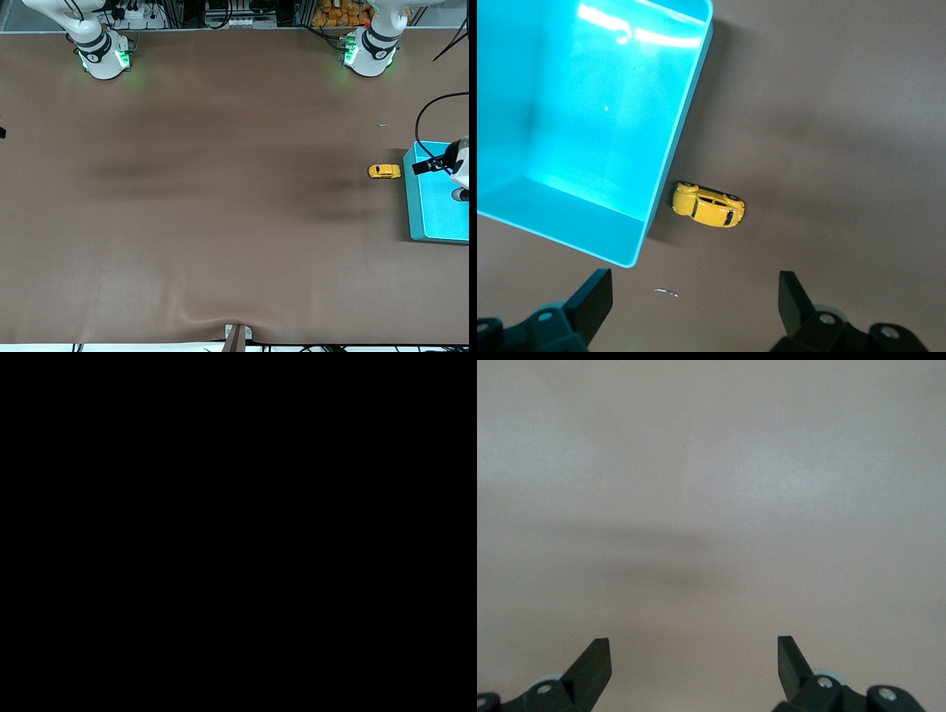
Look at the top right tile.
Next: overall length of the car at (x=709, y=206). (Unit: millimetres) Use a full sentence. From one end to the other, the car at (x=709, y=206) is roughly 106 mm.
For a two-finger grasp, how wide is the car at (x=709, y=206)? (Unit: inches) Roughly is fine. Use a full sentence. The car at (x=709, y=206) is approximately 2 in in width.
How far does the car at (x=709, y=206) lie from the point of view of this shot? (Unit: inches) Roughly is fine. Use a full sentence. The distance from the camera to the car at (x=709, y=206) is 16 in.
